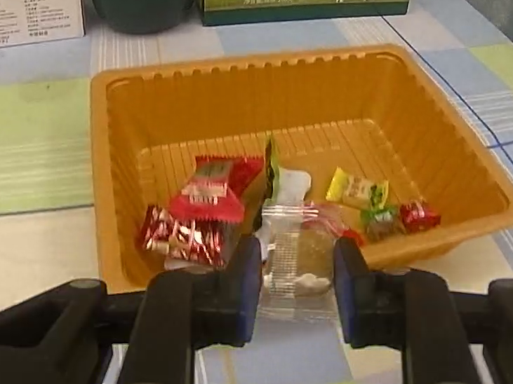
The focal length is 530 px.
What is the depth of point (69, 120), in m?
0.452
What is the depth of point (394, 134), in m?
0.461
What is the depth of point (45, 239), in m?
0.344
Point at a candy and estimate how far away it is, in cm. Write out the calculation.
Position in the image: (351, 190)
Opposite edges: (330, 183), (386, 199)
Size in pixels = sqrt((386 - 330)^2 + (199 - 183)^2) = 58 px
Physical size ≈ 4.7 cm
Distance = focal length * physical size / size in pixels = 530 * 4.7 / 58 = 42.9 cm
